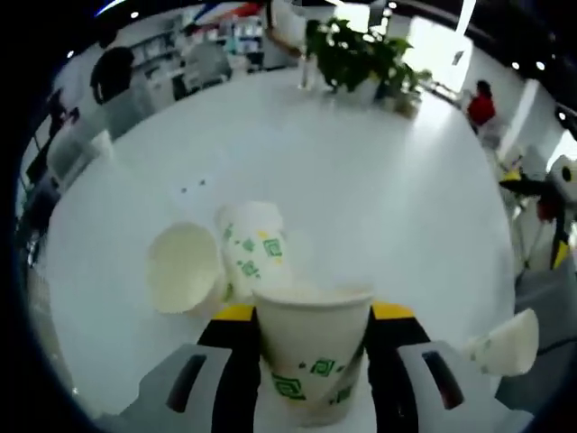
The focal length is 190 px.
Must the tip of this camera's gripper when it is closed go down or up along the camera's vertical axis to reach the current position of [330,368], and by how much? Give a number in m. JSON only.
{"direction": "down", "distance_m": 0.022}

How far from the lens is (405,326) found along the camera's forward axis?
0.072 metres

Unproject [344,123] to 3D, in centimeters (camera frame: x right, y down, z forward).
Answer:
(9.3, -24.8, 43.6)

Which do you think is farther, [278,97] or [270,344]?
[278,97]

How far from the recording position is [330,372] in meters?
0.074

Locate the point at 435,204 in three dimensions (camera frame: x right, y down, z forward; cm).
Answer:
(23.0, -3.1, 29.4)

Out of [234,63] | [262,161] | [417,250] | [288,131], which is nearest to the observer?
[417,250]

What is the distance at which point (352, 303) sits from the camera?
0.242ft

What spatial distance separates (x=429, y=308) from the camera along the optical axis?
185mm

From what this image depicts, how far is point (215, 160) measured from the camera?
308 millimetres

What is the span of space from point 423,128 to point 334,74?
13.69 inches

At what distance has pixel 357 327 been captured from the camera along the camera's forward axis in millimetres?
78

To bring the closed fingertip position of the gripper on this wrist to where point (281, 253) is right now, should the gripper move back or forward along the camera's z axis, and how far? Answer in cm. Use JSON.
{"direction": "forward", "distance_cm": 4.3}

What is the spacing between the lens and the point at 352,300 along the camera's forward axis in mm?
74

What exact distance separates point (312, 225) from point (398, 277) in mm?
127

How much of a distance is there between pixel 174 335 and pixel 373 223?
11.28 inches

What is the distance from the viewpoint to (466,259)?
0.229 m

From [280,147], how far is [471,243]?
0.399 meters

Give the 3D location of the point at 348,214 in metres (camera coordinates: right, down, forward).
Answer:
(0.055, -0.010, 0.259)

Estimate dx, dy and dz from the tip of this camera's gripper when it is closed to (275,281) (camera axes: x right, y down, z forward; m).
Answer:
(-0.024, -0.002, 0.024)

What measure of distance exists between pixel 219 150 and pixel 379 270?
344mm

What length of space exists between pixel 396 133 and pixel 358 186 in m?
0.283

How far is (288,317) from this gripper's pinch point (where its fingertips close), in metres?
0.051

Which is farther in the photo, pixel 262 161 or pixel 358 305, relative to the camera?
pixel 262 161

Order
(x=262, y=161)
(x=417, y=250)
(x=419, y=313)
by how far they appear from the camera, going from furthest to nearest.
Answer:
(x=262, y=161), (x=417, y=250), (x=419, y=313)

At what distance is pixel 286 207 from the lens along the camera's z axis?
25.7 cm
